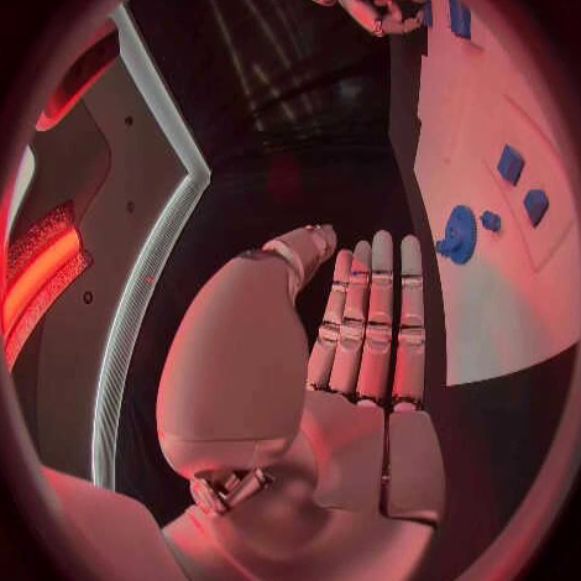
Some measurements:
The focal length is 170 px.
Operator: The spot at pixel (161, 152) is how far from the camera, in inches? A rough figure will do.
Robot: approx. 41in
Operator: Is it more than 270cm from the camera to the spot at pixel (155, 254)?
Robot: nope
